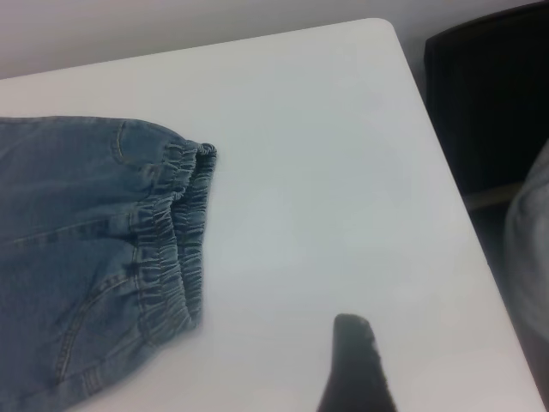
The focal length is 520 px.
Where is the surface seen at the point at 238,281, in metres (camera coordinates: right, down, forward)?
(-0.030, 0.067, 0.493)

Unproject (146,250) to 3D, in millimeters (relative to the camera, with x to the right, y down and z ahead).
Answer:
(-124, 40, 523)

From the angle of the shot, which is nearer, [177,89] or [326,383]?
[326,383]

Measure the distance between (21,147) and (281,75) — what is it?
1.070 feet

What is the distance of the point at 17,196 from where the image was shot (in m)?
0.59

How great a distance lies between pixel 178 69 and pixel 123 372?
0.39 metres

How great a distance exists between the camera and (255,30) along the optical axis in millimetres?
746

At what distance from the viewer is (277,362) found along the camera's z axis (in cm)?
44.5

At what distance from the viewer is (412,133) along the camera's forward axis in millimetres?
562

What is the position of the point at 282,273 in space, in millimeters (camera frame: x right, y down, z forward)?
(12, 59, 491)

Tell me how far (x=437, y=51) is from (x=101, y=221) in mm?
536

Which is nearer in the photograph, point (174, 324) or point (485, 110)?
point (174, 324)

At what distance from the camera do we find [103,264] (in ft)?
1.70

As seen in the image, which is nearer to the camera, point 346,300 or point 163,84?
point 346,300

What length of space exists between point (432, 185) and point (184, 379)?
0.30 m

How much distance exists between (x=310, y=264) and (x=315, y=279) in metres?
0.02

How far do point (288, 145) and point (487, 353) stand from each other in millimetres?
287

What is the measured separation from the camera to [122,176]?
1.908 feet

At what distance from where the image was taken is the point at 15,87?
2.294 ft

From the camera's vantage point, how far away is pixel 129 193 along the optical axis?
0.57 meters

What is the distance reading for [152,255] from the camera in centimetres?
51.8
